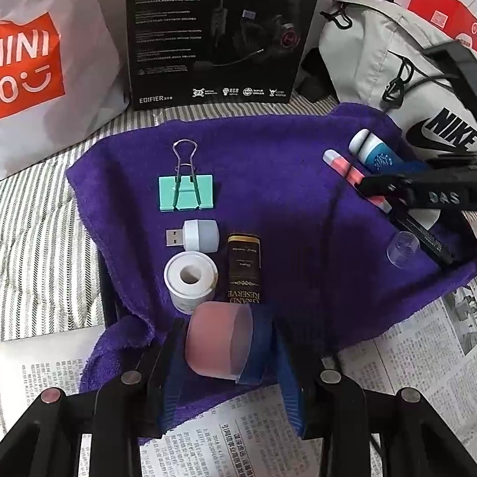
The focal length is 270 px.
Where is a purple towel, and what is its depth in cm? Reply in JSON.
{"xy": [274, 186], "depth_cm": 23.4}
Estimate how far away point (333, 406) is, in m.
0.062
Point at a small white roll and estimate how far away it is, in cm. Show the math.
Position in the image: (190, 272)
Edges: (170, 294), (213, 261)
Apparent size = √((213 - 170)² + (294 - 261)²) = 54 px
Actual size ≈ 3.1 cm
Depth = focal length · actual size / apparent size = 270 · 3.1 / 54 = 15.5 cm
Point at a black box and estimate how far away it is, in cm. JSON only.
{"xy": [192, 45], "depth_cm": 23.0}
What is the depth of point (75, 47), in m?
0.147
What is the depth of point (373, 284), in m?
0.194
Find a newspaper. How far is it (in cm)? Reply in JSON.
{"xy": [234, 464], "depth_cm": 12.8}
